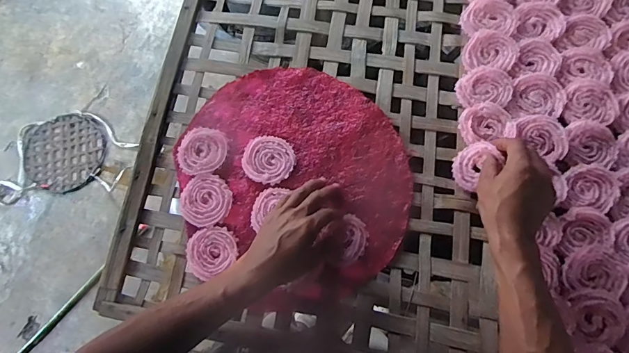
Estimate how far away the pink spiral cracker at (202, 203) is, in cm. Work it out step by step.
Edges: (205, 173), (205, 227)
True size: about 7.8 cm
Size in pixels = 227 - 173 = 54 px
Focal length: about 390 px
Distance from the camera = focal length * true size / size in pixels = 390 * 7.8 / 54 = 56.3 cm
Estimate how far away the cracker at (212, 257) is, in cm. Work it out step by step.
Edges: (207, 227), (207, 280)
True size: about 7.4 cm
Size in pixels = 280 - 227 = 53 px
Distance from the camera = focal length * true size / size in pixels = 390 * 7.4 / 53 = 54.5 cm
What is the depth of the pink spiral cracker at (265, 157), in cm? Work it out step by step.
Edges: (241, 160), (295, 160)
True size: about 8.1 cm
Size in pixels = 295 - 241 = 54 px
Distance from the camera = focal length * true size / size in pixels = 390 * 8.1 / 54 = 58.5 cm
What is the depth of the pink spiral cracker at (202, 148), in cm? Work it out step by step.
Edges: (176, 149), (228, 149)
True size: about 7.8 cm
Size in pixels = 228 - 176 = 52 px
Distance from the camera = focal length * true size / size in pixels = 390 * 7.8 / 52 = 58.5 cm
